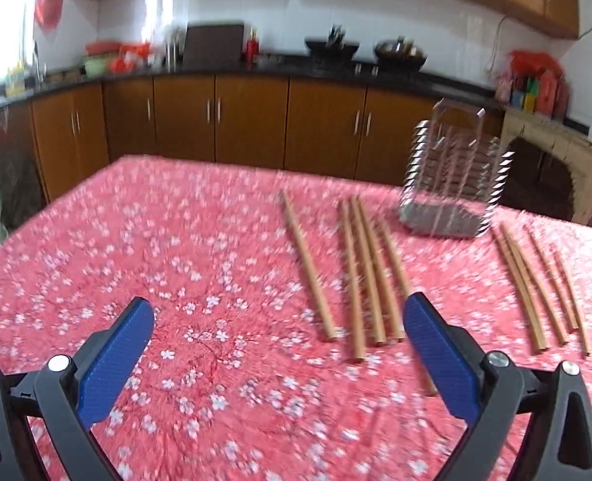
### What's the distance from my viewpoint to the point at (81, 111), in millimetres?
1257 millimetres

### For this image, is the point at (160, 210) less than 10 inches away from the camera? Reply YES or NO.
NO

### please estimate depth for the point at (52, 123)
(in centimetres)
107.3 centimetres

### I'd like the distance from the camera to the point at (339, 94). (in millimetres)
1320 millimetres

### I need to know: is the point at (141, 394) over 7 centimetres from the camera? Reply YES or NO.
YES

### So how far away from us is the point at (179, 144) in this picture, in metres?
1.545 metres

